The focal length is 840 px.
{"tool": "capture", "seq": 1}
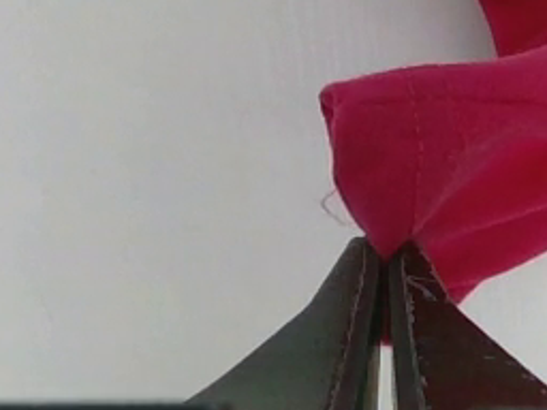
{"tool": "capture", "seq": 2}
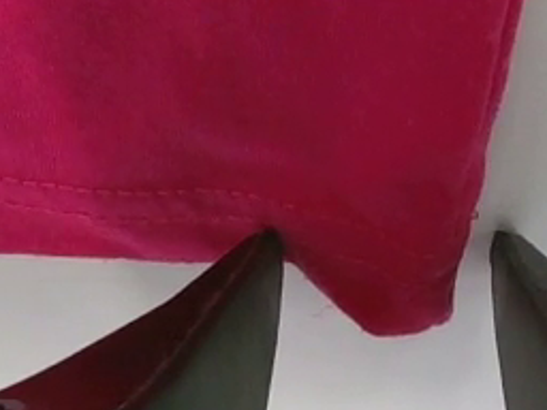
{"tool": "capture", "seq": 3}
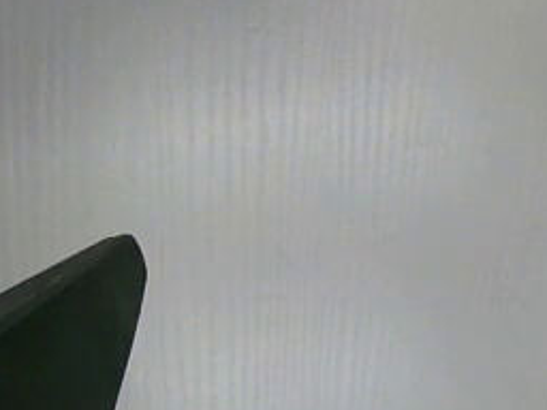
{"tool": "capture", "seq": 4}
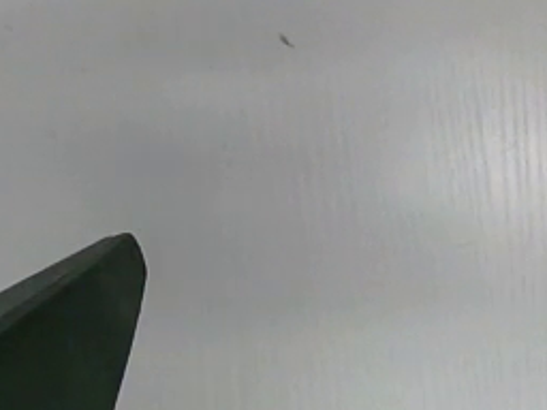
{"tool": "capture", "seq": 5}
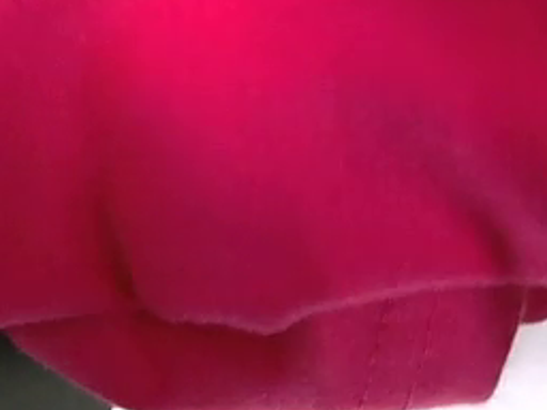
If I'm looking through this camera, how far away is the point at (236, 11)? around 0.088 meters
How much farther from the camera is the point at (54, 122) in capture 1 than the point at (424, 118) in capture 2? 0.317 meters
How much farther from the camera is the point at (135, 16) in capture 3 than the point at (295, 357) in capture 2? 0.063 meters
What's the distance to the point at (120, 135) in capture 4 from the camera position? around 0.352 meters
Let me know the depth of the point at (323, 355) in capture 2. around 0.188 meters
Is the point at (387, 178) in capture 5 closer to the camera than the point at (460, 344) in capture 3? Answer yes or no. yes
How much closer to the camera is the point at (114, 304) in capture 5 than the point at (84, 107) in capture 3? 0.165 meters
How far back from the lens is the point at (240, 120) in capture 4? around 0.347 meters
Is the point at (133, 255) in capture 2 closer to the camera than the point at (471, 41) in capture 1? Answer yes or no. yes
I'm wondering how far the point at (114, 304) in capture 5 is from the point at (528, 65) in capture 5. around 0.053 meters
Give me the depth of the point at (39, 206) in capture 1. around 0.456 meters
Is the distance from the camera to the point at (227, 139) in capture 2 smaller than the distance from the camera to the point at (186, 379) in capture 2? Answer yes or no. no
